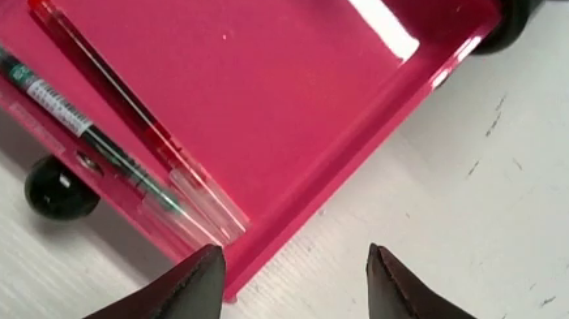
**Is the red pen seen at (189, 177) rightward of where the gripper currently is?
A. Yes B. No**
B

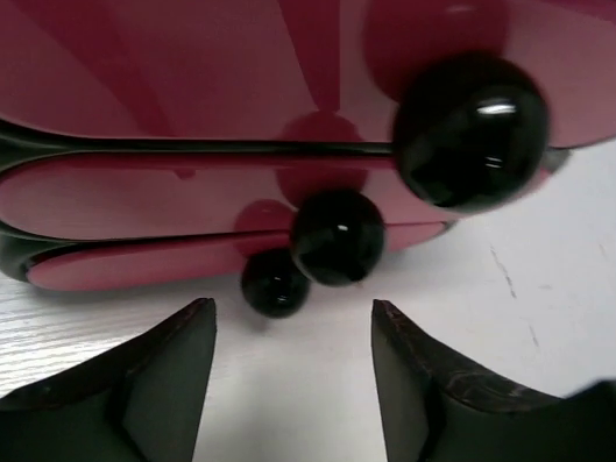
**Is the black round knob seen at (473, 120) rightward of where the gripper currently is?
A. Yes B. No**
A

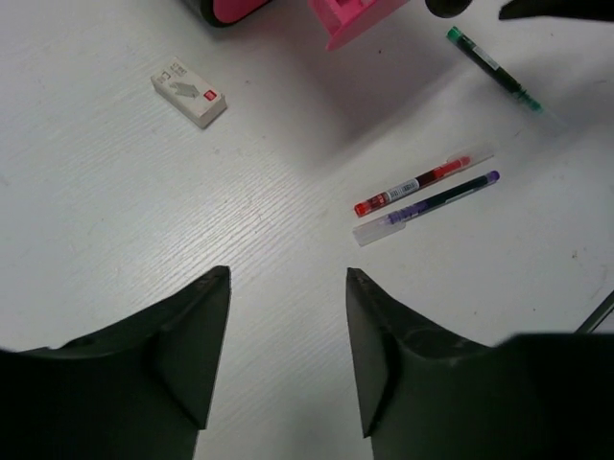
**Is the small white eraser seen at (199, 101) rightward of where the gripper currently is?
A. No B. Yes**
A

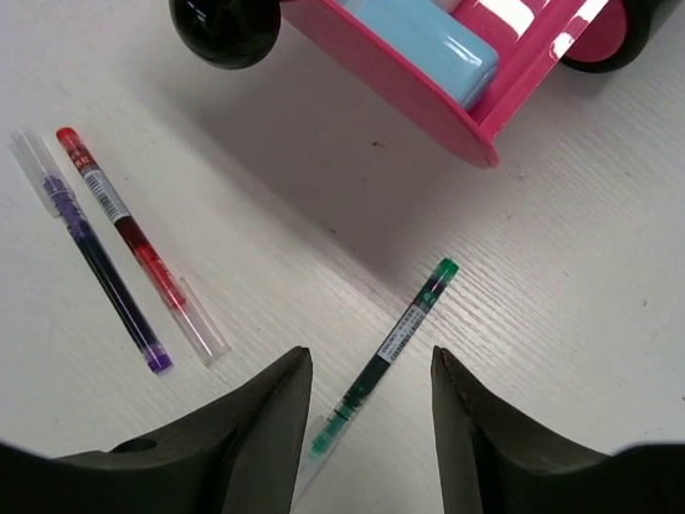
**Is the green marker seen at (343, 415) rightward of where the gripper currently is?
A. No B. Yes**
A

